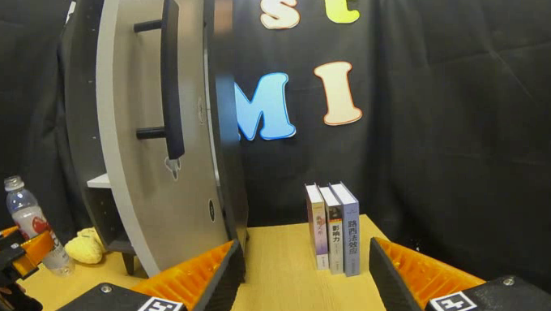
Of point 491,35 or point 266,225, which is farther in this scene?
point 266,225

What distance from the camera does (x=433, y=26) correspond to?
707 mm

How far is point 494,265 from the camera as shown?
0.516m

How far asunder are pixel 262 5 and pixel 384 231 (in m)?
1.334

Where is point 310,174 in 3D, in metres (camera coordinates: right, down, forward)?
(0.146, 0.094, 1.064)

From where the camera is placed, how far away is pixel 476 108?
0.606 m

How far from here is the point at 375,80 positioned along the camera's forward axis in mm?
1017

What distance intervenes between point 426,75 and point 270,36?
0.692 metres

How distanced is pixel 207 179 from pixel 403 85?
34.42 inches

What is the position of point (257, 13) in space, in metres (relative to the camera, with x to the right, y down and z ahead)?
(-0.102, -0.738, 1.025)

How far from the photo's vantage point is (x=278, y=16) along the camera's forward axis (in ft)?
3.355

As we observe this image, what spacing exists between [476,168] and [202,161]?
30.36 inches

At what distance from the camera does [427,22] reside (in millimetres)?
730

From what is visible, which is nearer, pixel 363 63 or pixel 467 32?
pixel 467 32

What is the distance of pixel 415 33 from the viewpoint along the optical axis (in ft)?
2.657

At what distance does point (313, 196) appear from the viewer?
643mm

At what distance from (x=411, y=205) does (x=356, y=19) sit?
0.984 m

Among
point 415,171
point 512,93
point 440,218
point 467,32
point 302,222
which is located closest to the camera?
point 512,93

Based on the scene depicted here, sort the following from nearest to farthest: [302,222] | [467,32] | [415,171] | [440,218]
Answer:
1. [467,32]
2. [440,218]
3. [415,171]
4. [302,222]

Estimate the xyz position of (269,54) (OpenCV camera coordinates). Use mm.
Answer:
(-34, -486, 1028)

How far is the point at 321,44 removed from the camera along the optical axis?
101.7cm

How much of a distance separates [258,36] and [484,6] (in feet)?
3.035

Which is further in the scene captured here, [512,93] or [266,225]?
[266,225]
